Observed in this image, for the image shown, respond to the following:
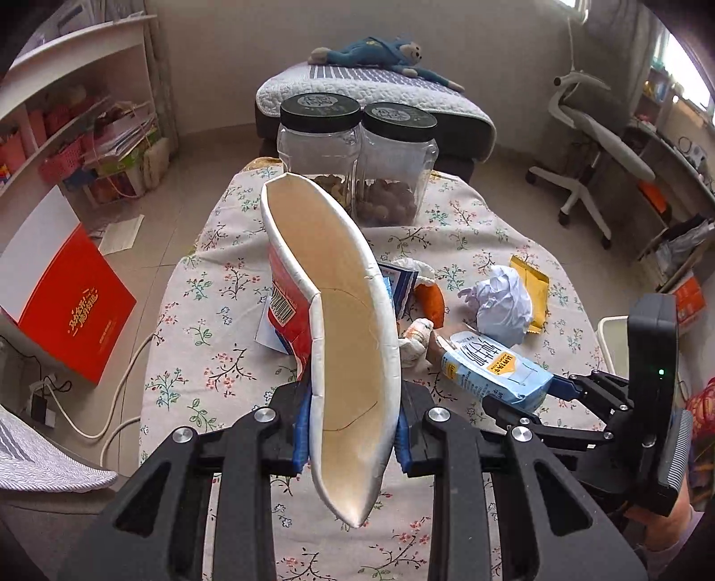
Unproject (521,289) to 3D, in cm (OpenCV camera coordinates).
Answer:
(16.7, -0.6, 23.6)

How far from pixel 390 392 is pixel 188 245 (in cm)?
79.4

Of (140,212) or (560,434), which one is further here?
(140,212)

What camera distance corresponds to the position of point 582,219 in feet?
3.32

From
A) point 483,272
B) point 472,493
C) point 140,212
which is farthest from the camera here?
point 140,212

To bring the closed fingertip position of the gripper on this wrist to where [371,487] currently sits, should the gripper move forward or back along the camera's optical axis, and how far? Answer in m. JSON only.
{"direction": "back", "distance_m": 0.053}

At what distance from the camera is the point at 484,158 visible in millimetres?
594

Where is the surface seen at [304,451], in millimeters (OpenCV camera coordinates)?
(-14, 46, 71)

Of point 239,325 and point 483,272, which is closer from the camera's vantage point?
point 239,325

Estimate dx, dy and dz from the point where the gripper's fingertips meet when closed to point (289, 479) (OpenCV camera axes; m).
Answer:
(-0.054, 0.124, 0.065)

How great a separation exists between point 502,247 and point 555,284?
109 mm

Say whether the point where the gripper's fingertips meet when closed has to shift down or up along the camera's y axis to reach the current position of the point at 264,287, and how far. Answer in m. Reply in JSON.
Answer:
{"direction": "up", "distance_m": 0.045}

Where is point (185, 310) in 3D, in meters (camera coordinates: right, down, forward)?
(-0.193, 0.017, 0.279)

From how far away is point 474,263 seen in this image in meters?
0.36

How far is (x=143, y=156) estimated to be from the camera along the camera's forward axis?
72.6 centimetres

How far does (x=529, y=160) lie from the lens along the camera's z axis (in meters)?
1.19

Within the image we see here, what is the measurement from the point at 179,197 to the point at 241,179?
0.59 meters

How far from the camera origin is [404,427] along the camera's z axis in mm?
76

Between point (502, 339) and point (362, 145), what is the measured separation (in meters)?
0.26

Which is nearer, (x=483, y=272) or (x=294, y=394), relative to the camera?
(x=294, y=394)

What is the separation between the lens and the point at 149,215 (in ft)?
2.47

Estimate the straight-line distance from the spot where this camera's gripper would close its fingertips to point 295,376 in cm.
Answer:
14.1

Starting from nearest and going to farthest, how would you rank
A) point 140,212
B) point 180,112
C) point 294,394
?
point 294,394, point 140,212, point 180,112

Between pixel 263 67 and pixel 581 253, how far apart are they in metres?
1.51

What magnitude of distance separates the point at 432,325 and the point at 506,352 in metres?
0.09

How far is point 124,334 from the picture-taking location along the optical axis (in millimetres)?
506

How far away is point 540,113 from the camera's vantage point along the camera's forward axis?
94.4cm
